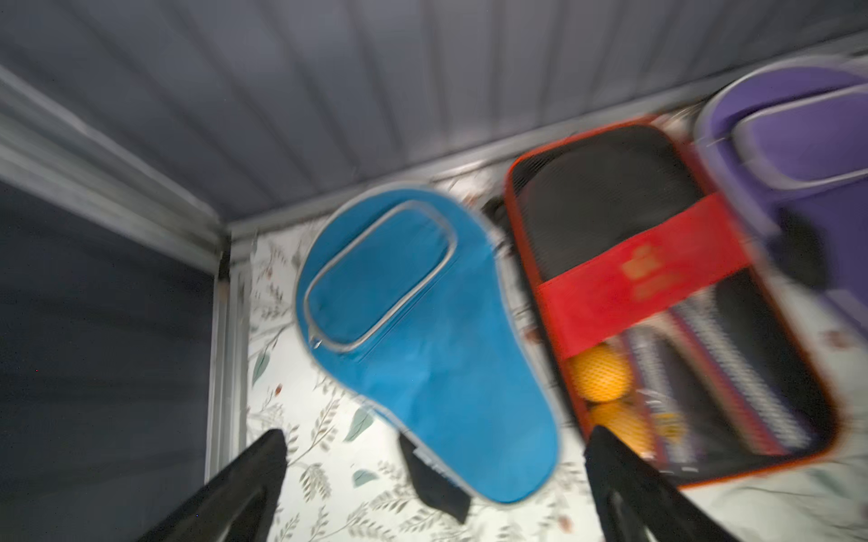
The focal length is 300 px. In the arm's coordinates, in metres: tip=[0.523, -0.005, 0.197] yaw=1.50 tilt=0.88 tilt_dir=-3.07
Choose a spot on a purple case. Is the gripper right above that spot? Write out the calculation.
Purple case: pixel (782, 128)
Going straight down, the gripper lands at: (467, 422)
Error right in the picture: about 0.293 m
Error up in the picture: about 0.225 m
Picture right, in the arm's axes = (cos(yaw), sin(yaw)) = (cos(1.50), sin(1.50)) = (0.071, 0.997)
Picture up, in the arm's axes = (-sin(yaw), cos(yaw)) = (-0.997, 0.071)
Move = error right * picture right + error up * picture up = 0.293 * (0.071, 0.997) + 0.225 * (-0.997, 0.071) = (-0.204, 0.308) m
Goal = tip + move = (0.523, -0.005) + (-0.204, 0.308) = (0.319, 0.303) m
Length of the move = sqrt((-0.204)^2 + 0.308^2) = 0.369 m
Lined up (within 0.02 m)? 0.369 >= 0.02, so no
